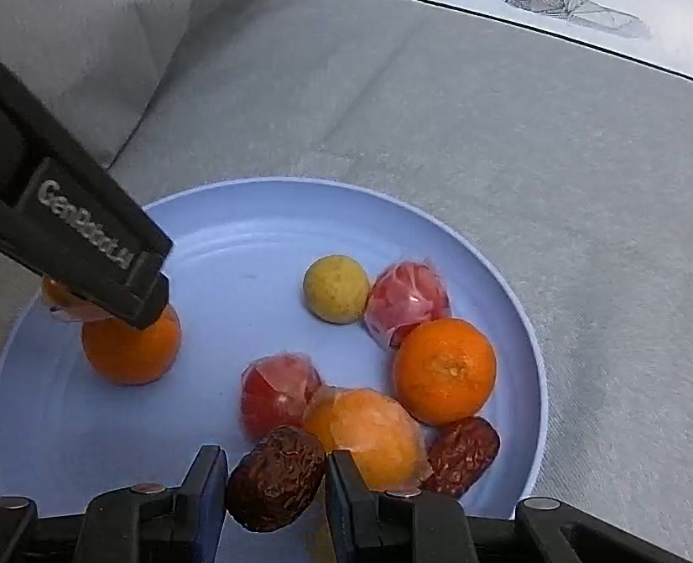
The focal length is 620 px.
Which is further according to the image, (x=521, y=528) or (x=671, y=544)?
(x=671, y=544)

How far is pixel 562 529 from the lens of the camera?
0.277ft

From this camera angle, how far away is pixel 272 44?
0.408m

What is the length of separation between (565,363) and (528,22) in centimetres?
30.8

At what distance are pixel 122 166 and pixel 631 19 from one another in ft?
1.335

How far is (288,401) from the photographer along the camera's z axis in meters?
0.200

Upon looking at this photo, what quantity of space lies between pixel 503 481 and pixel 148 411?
12.9cm

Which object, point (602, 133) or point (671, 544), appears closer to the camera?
point (671, 544)

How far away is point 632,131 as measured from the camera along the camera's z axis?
351 mm

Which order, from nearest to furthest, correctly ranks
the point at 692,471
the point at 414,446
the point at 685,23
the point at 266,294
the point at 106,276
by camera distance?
the point at 106,276 < the point at 414,446 < the point at 692,471 < the point at 266,294 < the point at 685,23

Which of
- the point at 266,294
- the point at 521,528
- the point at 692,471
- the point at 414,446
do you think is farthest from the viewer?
the point at 266,294

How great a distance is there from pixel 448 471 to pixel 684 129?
11.49 inches

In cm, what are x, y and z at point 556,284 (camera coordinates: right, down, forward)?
(9.4, 0.1, 27.2)

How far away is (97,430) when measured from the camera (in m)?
0.215

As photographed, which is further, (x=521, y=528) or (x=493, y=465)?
(x=493, y=465)

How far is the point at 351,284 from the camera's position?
0.797 feet

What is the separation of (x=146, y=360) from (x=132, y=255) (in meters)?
0.107

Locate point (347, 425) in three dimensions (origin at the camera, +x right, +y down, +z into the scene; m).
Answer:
(0.001, 0.042, 0.182)

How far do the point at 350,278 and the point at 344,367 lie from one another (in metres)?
0.034

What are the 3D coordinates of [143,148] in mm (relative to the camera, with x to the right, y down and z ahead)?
(-112, -76, 335)

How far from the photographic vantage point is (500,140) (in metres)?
0.341

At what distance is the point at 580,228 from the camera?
295 millimetres

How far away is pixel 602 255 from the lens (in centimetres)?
28.3
